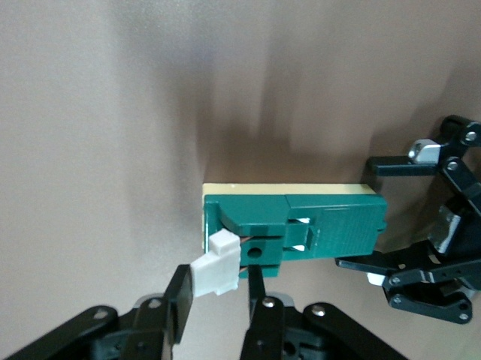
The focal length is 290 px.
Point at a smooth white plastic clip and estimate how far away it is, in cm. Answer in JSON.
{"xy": [216, 269], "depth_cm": 15.5}
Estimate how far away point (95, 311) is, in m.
0.110
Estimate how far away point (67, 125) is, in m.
0.169
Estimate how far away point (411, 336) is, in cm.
30.1
